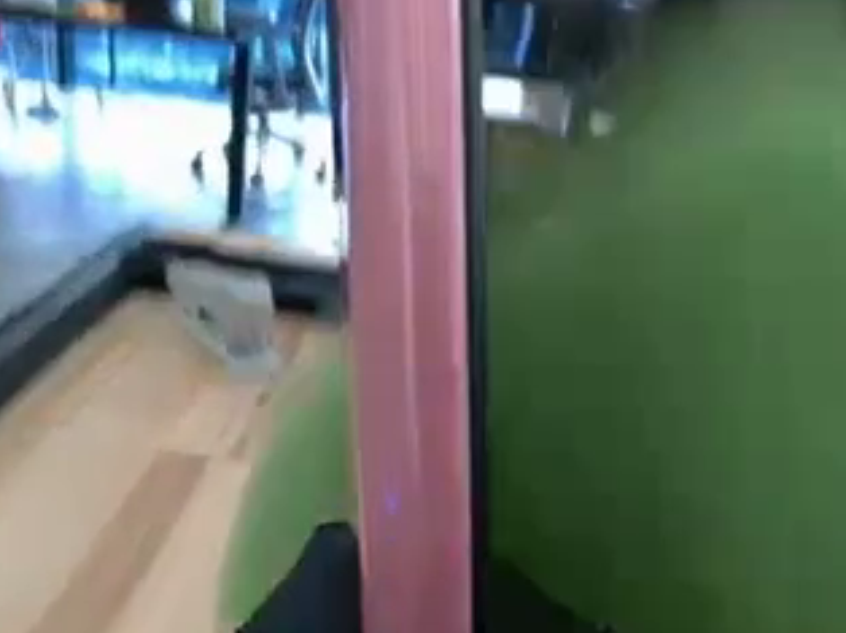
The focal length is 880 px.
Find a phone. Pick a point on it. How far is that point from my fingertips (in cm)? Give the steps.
Where the fingertips would meet: at (403, 579), depth ≈ 11.0 cm
Phone: at (402, 338), depth ≈ 6.9 cm
Forward = object depth - fingertip depth = 6.9 - 11.0 = -4.1 cm
Right of the fingertips ≈ -0.4 cm
Down from the fingertips ≈ -2.6 cm
Total distance = √(forward² + right² + down²) = √((-4.1)² + (-0.4)² + (-2.6)²) = 4.9 cm
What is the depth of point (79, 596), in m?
0.362
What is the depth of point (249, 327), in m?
0.573
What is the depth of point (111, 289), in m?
0.622
